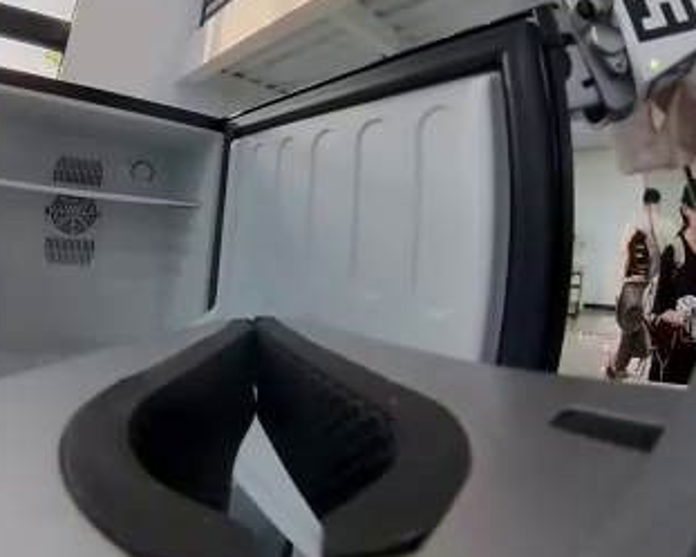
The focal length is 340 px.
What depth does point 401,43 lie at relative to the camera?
2333 mm

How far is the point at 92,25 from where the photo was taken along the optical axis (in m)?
1.932

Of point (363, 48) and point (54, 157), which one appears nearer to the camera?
point (54, 157)

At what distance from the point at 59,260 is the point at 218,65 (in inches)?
108.61

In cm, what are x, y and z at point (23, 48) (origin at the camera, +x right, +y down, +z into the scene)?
(-298.6, -194.5, 166.7)

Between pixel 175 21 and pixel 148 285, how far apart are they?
11.781 feet

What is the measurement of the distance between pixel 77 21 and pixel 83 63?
0.463 m

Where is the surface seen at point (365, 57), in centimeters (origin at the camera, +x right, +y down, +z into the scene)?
(26.7, -201.1, 273.2)

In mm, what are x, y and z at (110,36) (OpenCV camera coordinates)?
(-2221, -2208, 2096)

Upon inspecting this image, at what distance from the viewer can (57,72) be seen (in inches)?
77.48

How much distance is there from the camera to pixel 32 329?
0.435 metres

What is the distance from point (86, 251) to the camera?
484 mm

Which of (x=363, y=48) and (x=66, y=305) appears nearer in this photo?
(x=66, y=305)

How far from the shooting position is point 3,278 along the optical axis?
0.381 meters

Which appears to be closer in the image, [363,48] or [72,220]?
[72,220]

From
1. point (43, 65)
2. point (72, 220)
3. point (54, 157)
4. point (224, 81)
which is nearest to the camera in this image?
point (54, 157)

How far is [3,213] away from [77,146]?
0.562 ft

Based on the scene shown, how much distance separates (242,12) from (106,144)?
233.0 cm

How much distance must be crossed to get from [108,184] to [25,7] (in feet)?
11.638

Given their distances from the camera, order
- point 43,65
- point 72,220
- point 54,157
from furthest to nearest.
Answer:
point 43,65
point 72,220
point 54,157

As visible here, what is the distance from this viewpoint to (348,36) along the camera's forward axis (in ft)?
7.801

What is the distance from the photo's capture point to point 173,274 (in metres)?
0.572

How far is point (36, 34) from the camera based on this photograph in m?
1.677
